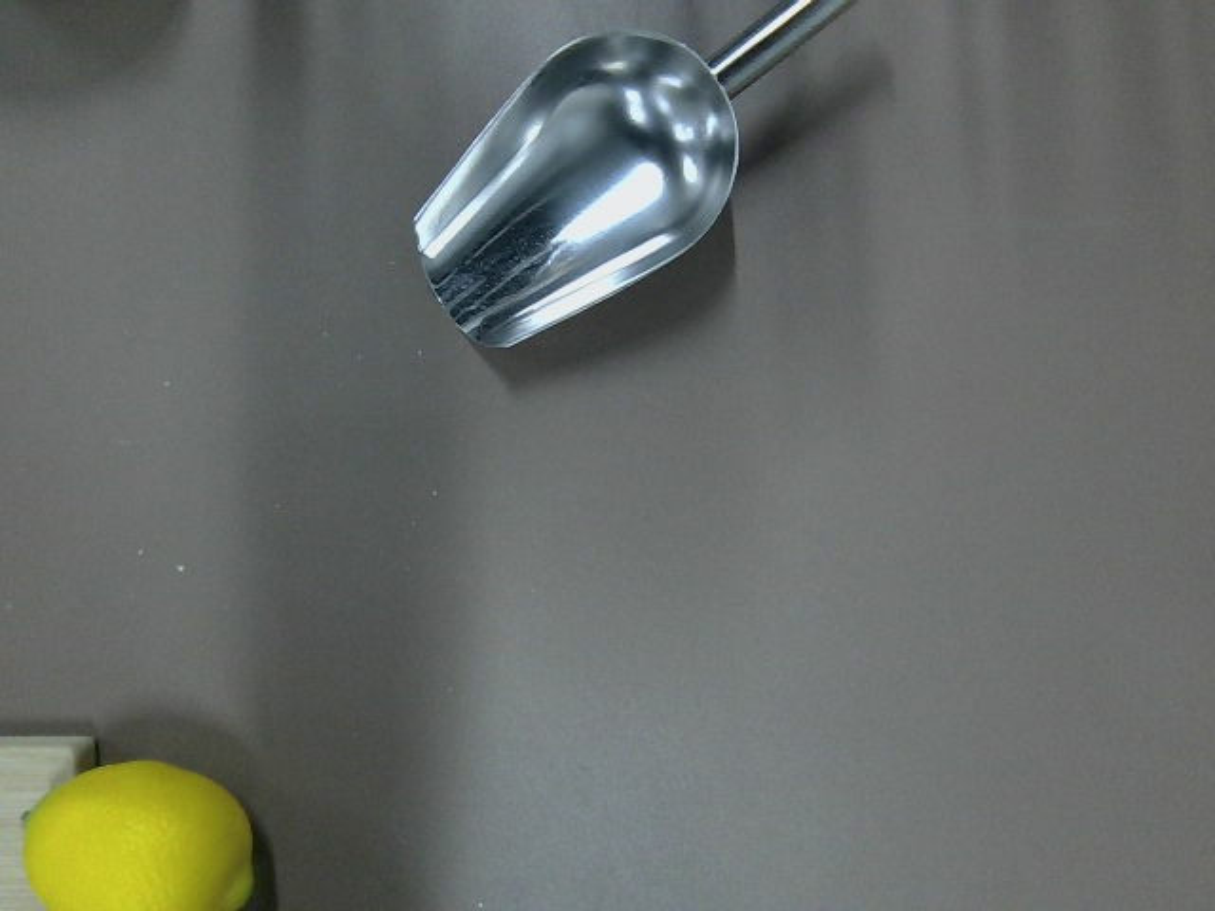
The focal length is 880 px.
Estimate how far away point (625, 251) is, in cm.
35.8
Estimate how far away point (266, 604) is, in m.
0.389
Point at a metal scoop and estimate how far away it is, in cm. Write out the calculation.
Location: (591, 181)
Edge pixels: (549, 57), (714, 222)
Span in the image = sqrt((714 - 549)^2 + (222 - 57)^2) = 233 px
True span ≈ 9.4 cm
Depth = focal length * true span / span in the image = 880 * 9.4 / 233 = 35.5 cm
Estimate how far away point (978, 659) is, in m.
0.382
